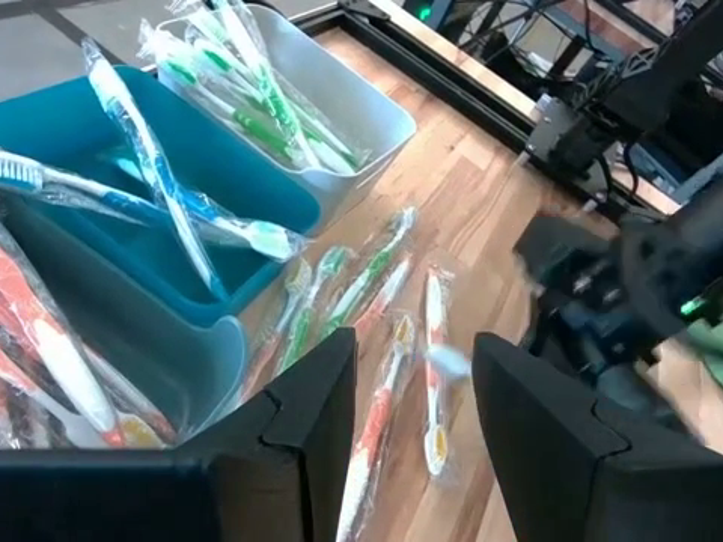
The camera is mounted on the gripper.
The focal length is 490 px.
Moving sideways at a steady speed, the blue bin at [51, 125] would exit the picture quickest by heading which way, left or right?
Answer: left
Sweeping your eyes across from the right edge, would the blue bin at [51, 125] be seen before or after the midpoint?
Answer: after
